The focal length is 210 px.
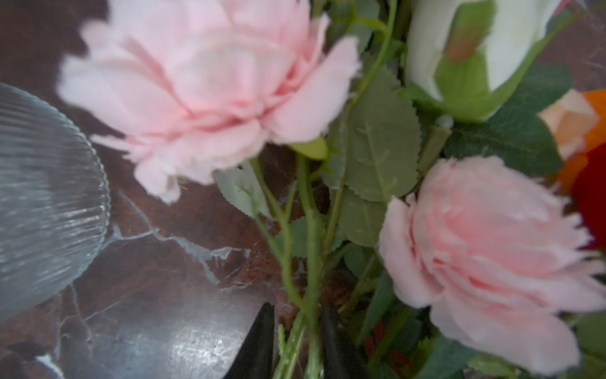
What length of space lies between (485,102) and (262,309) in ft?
0.342

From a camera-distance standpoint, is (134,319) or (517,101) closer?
(517,101)

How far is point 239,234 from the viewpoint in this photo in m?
0.107

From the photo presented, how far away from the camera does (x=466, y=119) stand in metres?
0.072

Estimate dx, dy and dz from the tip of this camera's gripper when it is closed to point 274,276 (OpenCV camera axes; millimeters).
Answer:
(-10, -8, 18)

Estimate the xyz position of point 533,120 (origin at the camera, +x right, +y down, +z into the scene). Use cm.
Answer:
(8.7, -2.4, 7.8)

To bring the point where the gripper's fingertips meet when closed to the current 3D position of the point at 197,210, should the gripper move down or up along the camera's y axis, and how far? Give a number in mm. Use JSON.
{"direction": "up", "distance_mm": 42}

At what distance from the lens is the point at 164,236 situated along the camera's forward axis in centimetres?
10.0

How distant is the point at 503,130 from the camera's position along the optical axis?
0.258ft

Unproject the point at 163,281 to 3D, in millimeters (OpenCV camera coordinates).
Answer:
(-63, 41, 102)

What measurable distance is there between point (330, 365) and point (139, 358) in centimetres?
9.7

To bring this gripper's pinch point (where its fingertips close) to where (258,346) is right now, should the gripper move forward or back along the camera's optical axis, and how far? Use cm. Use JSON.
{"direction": "back", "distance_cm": 2.6}

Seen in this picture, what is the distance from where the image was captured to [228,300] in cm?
10.9

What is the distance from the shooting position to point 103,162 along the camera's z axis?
0.092m

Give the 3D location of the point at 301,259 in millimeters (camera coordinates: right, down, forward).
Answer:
(3, 34, 114)

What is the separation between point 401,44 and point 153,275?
0.447ft

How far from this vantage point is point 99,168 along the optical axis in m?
0.091

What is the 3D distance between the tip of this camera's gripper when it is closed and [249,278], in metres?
0.029

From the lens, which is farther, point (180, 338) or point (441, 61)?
point (180, 338)

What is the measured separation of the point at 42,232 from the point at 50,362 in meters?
0.056

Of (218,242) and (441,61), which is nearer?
(441,61)

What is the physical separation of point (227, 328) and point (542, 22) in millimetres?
160

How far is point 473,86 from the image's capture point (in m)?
0.064

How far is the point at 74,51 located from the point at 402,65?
0.129 metres

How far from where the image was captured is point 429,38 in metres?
0.065
